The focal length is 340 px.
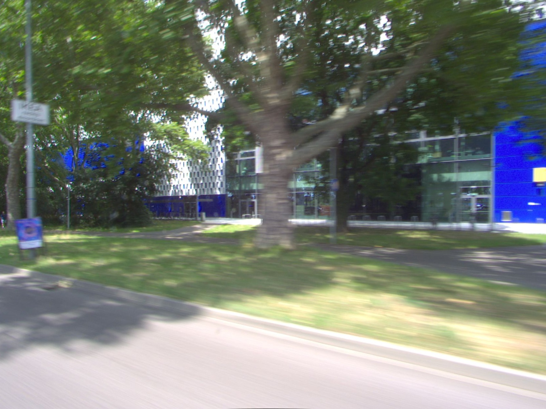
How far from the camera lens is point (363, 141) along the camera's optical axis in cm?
2404

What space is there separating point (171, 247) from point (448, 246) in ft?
39.0

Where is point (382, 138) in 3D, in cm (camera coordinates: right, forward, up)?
(684, 2118, 396)

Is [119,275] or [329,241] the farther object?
[329,241]

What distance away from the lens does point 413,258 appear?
11.3 m

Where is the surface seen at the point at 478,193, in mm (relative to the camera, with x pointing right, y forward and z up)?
(17272, 28434, 851)

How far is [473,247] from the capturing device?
14.6m

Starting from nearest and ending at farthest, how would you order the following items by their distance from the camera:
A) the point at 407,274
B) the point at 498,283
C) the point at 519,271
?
the point at 498,283
the point at 407,274
the point at 519,271

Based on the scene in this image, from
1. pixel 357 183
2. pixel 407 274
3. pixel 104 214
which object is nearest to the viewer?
pixel 407 274

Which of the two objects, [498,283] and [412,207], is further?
[412,207]

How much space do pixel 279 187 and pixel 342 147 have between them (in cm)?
1584

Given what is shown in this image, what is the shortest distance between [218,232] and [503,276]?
61.6 ft

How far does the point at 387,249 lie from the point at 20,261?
12887 millimetres

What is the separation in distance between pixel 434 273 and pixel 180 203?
144ft

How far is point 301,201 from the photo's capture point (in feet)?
226

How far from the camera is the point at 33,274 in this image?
8.24 m

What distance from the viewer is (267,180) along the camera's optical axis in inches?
405

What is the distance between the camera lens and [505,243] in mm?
15607

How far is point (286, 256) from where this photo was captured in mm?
9433

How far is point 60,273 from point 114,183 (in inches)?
964

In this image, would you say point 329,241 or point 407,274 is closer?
point 407,274

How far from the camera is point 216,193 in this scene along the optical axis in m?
44.4

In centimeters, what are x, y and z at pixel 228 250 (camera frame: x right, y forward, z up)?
(-144, 1071, -143)
